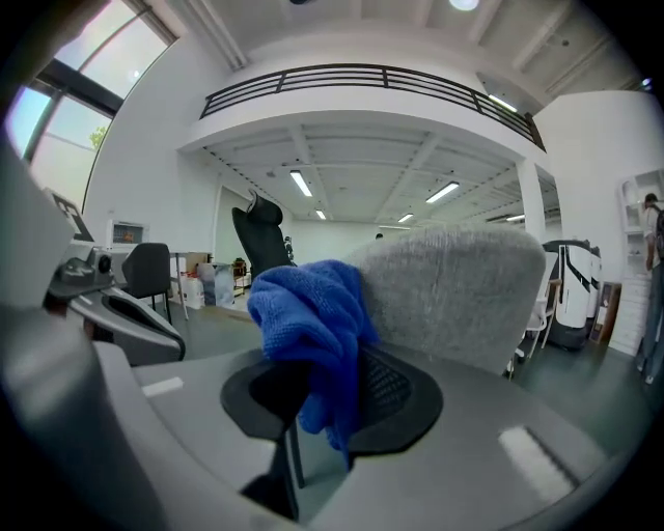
At what distance from the camera does point (390, 227) appear?
(A) 17 feet (B) 41 feet (C) 62 feet (D) 27 feet
A

Need to know if point (330, 142) is further from the camera than point (220, 218).
(A) No (B) Yes
A

Does point (314, 256) sit beyond the 8.8 feet mark from the camera?
(A) No (B) Yes
B

Is point (233, 158) further back in the scene than point (452, 157)?
(A) No (B) Yes
B

From where this photo was taken, how far away is point (412, 150)?
(A) 7 feet (B) 4 feet
A

